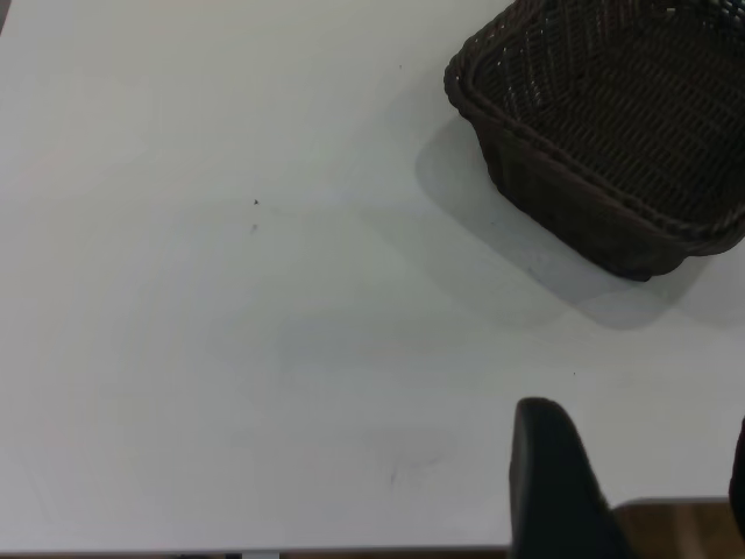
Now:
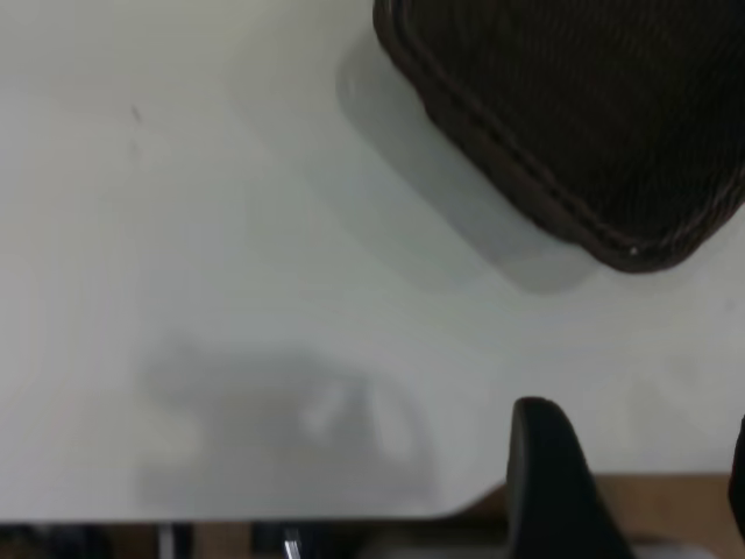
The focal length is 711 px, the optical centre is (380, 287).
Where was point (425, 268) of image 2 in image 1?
[506, 309]
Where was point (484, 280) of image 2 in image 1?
[563, 317]
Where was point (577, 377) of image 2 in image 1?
[669, 402]
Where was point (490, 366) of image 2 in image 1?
[579, 393]
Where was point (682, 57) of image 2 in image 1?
[713, 127]
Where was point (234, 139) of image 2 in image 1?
[332, 215]
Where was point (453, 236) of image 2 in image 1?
[529, 282]
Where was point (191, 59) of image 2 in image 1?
[297, 161]
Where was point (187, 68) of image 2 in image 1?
[294, 167]
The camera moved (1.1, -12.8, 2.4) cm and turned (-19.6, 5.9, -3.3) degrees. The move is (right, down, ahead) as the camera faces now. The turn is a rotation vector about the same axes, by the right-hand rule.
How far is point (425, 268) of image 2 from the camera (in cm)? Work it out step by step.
In image 1: (506, 309)
Lens distortion: small
Without the rotation = (506, 309) rotated by (19.6, -5.9, 3.3) degrees = (441, 65)
Shift in y = 65 − 268 = -203 px
Pixels from centre = 65 − 287 = -222 px
Depth = (focal length × move down − pixels from centre × move ahead) / shift = (711 × (-12.8) − (-222) × 2.4) / (-203) = (-9100.8 − (-532.8)) / (-203) = -8568 / (-203) = 42.2 cm
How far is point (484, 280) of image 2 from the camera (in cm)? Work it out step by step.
In image 1: (563, 317)
Lens distortion: small
Without the rotation = (563, 317) rotated by (19.6, -5.9, 3.3) degrees = (497, 78)
Shift in y = 78 − 280 = -202 px
Pixels from centre = 78 − 287 = -209 px
Depth = (focal length × move down − pixels from centre × move ahead) / shift = (711 × (-12.8) − (-209) × 2.4) / (-202) = (-9100.8 − (-501.6)) / (-202) = -8599.2 / (-202) = 42.6 cm
